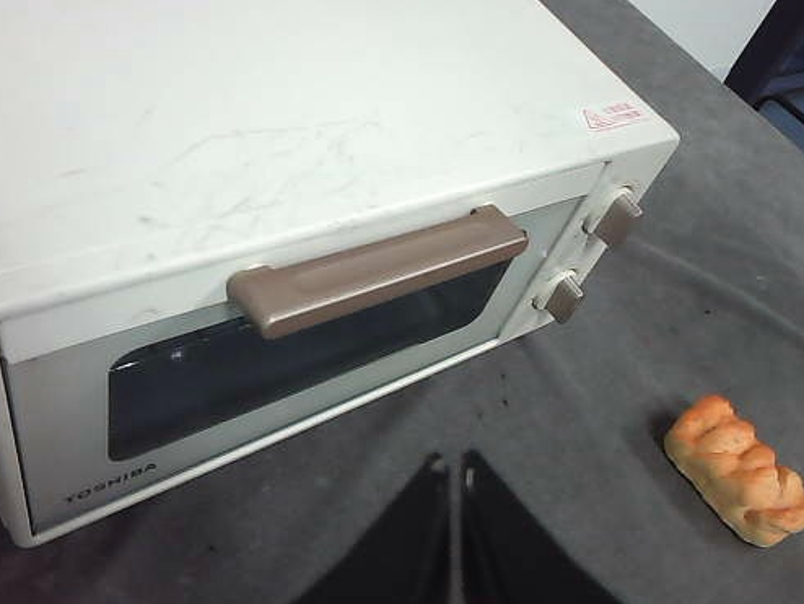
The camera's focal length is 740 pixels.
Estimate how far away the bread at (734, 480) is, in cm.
51.1
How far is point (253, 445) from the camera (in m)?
0.407
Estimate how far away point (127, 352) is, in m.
0.273
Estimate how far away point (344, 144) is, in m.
0.317
